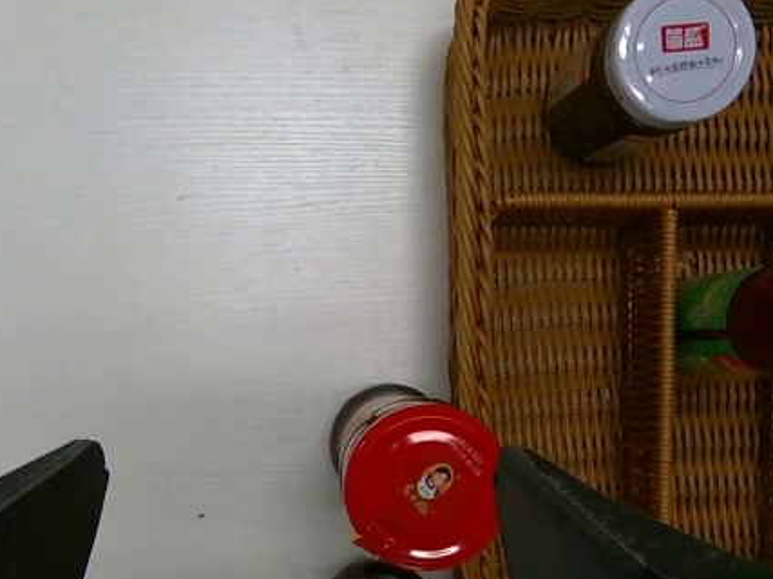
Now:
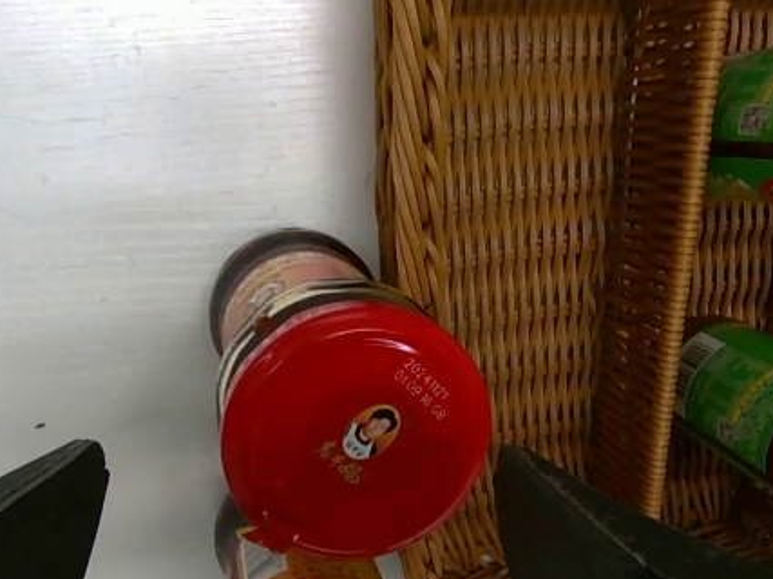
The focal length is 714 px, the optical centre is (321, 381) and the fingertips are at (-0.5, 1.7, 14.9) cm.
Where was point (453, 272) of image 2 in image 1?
[504, 421]
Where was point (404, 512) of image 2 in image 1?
[455, 538]
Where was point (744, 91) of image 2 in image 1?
[694, 299]
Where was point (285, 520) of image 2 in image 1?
[381, 532]
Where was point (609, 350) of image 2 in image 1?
[628, 486]
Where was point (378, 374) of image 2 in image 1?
[439, 444]
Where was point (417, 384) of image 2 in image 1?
[463, 452]
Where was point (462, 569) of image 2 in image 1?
out of view
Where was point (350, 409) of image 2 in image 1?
[422, 464]
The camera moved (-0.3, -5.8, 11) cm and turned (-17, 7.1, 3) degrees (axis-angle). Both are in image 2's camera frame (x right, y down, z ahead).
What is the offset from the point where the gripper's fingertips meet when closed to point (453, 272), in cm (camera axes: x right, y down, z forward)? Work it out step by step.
Same point in image 1: (504, 421)
Lens distortion: small
Without the rotation = (504, 421) rotated by (17, -7.1, -3) degrees = (412, 200)
Disparity in y = 200 - 272 = -72 px
Pixels from centre = 200 - 381 = -181 px
Depth = (focal length * move down - pixels from centre * move ahead) / disparity = (714 * (-5.8) - (-181) * 11) / (-72) = (-4141.2 - (-1991)) / (-72) = -2150.2 / (-72) = 29.9 cm
Right of the camera = (x - centre x) * depth / focal length = (453 - 321) * 29.9 / 714 = 5.5 cm
Down from the camera = (y - centre y) * depth / focal length = (272 - 381) * 29.9 / 714 = -4.6 cm
From the fingertips = (right, down, depth) - fingertips = (5.5, -4.6, 29.9) - (-0.5, 1.7, 14.9) = (6.0, -6.3, 15.0) cm
Is that point where the fingertips would close? no
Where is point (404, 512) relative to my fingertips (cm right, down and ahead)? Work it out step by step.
Same point in image 1: (455, 538)
Lens distortion: small
Without the rotation = (455, 538) rotated by (17, -7.1, -3) degrees = (365, 318)
Disparity in y = 318 - 512 = -194 px
Pixels from centre = 318 - 381 = -63 px
Depth = (focal length * move down - pixels from centre * move ahead) / disparity = (714 * (-5.8) - (-63) * 11) / (-194) = (-4141.2 - (-693)) / (-194) = -3448.2 / (-194) = 17.8 cm
Right of the camera = (x - centre x) * depth / focal length = (404 - 321) * 17.8 / 714 = 2.1 cm
Down from the camera = (y - centre y) * depth / focal length = (512 - 381) * 17.8 / 714 = 3.3 cm
From the fingertips = (right, down, depth) - fingertips = (2.1, 3.3, 17.8) - (-0.5, 1.7, 14.9) = (2.6, 1.6, 2.9) cm
Is that point where the fingertips would close? no
